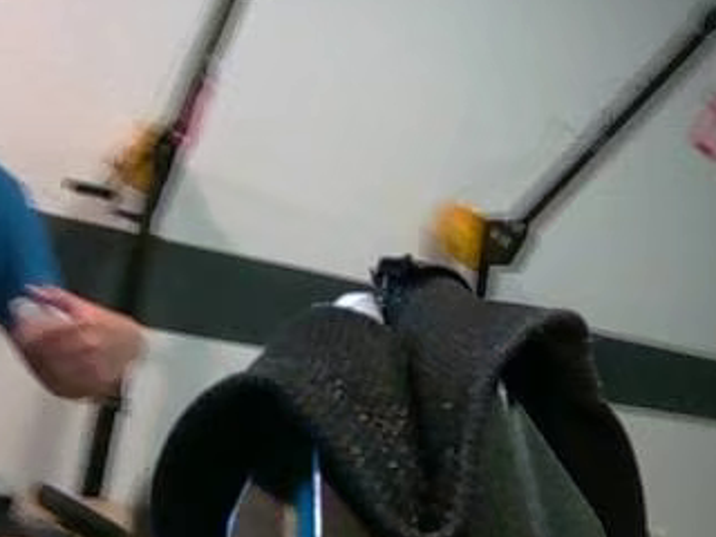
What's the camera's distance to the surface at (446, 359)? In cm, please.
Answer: Approximately 8.4 centimeters
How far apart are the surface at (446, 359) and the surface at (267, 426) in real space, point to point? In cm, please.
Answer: Approximately 1.8 centimeters
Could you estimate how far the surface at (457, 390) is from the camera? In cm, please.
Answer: Approximately 8.0 centimeters
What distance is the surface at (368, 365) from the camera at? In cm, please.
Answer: Approximately 8.2 centimeters
